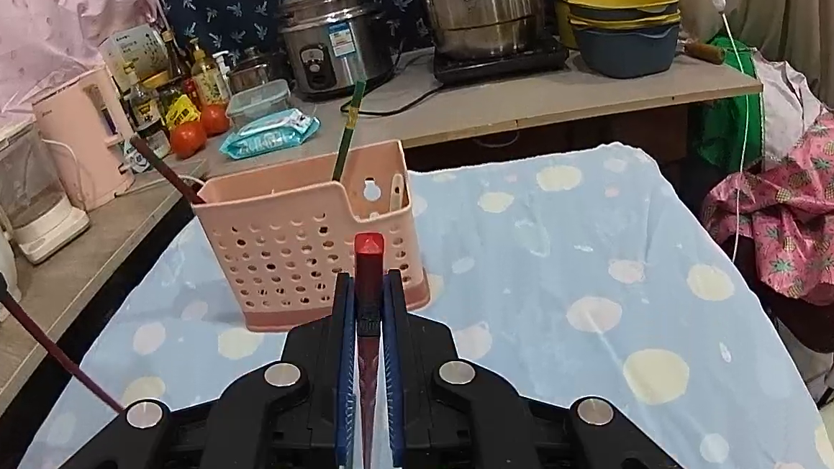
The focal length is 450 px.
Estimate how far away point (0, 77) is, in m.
0.698
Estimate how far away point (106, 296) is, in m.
0.531
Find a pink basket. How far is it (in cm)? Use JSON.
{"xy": [280, 227], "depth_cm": 36.6}
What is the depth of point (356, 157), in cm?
40.8
